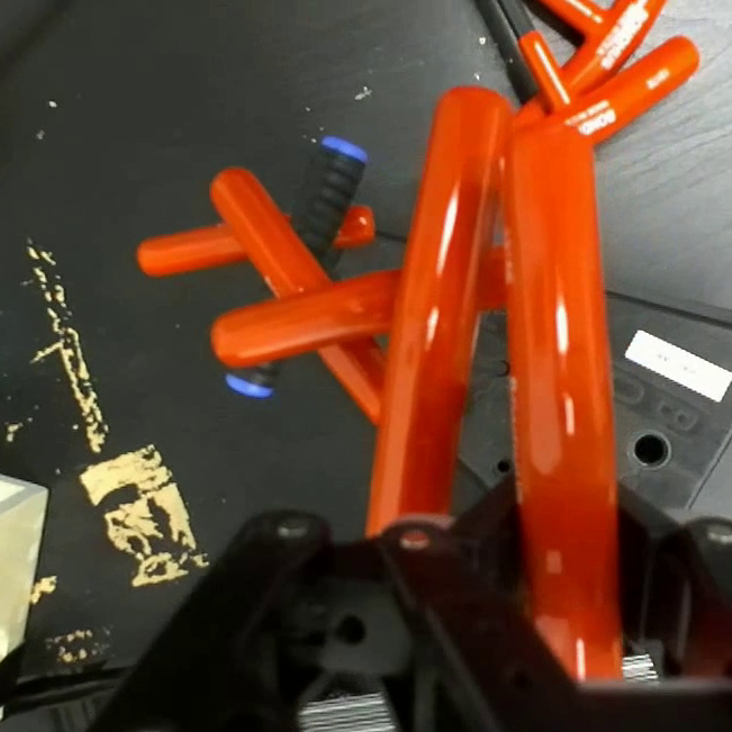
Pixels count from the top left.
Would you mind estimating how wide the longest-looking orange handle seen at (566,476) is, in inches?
0.7 inches
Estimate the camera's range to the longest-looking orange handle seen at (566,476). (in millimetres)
139 millimetres
